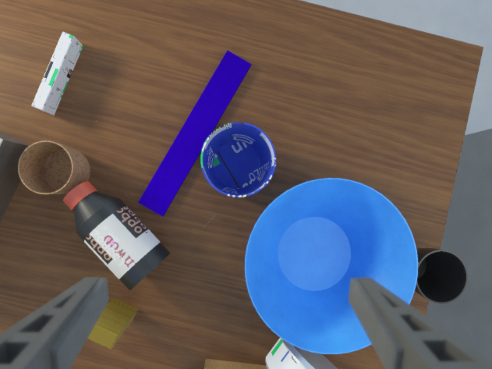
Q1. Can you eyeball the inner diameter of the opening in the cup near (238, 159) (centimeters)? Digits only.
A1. 6.6

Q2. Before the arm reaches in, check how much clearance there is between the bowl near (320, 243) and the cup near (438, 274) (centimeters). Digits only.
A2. 1.0

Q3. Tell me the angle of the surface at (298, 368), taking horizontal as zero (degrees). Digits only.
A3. 40

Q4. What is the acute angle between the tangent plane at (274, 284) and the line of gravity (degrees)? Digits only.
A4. 32

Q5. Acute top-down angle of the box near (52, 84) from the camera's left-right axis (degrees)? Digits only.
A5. 68

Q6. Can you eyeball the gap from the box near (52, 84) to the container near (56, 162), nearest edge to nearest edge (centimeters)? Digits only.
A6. 3.5

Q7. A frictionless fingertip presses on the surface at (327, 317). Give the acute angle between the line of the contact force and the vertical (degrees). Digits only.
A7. 59

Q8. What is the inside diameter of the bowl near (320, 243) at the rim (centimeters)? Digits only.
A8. 15.4

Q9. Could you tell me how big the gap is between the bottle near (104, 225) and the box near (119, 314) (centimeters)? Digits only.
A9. 2.4

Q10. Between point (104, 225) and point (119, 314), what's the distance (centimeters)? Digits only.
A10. 9.0

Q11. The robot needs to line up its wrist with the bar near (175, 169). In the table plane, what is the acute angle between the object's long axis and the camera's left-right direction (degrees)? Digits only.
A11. 60

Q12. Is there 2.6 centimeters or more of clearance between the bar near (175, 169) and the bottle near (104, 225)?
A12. no

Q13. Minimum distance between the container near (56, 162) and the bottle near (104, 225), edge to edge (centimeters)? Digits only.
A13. 0.5

